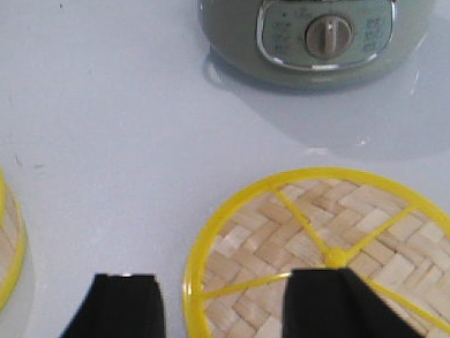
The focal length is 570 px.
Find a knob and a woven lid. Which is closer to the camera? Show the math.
Knob: at (328, 36), depth: about 49.6 cm
Woven lid: at (315, 217), depth: about 43.7 cm
Compare the depths: 43.7 < 49.6
Closer: woven lid
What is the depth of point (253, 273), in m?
0.410
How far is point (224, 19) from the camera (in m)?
0.549
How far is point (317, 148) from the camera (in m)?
0.532
